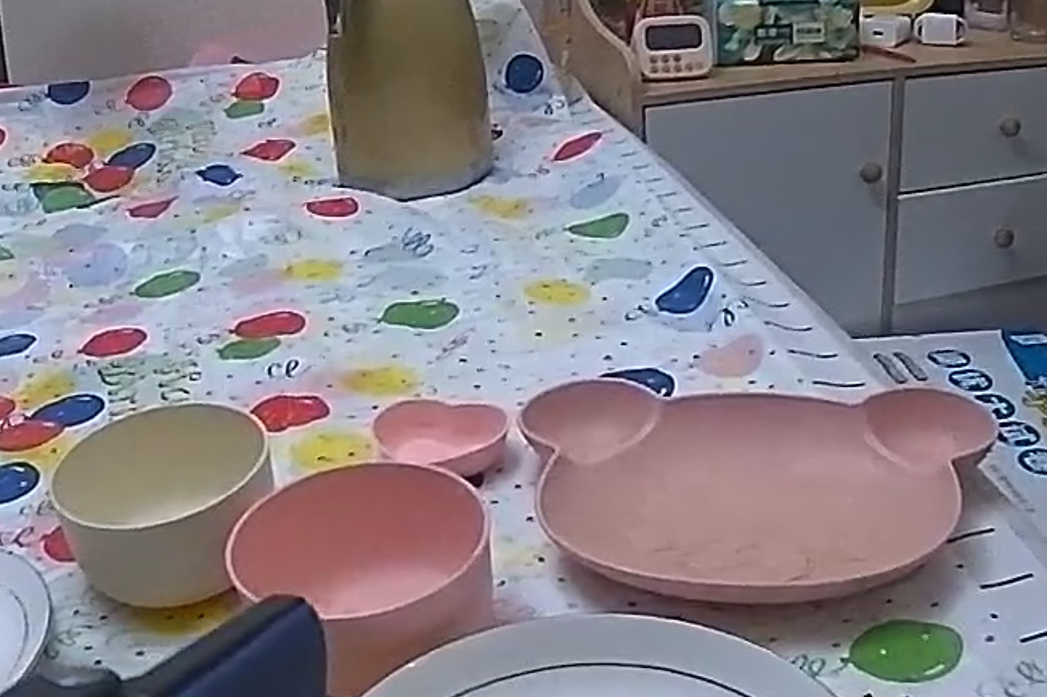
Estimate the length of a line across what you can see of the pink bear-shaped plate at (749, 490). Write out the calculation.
Actual size ≈ 19.4 cm
Edge pixels: (540, 494), (962, 494)
Apparent size = 962 − 540 = 422 px
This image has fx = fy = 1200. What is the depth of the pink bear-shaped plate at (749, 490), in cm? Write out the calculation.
Depth = focal length × actual size / apparent size = 1200 × 19.4 / 422 = 55.2 cm
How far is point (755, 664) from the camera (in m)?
0.44
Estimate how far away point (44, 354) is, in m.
0.73
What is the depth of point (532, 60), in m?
1.15
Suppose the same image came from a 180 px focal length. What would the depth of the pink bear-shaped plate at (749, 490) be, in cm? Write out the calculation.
Depth = focal length × actual size / apparent size = 180 × 19.4 / 422 = 8.3 cm
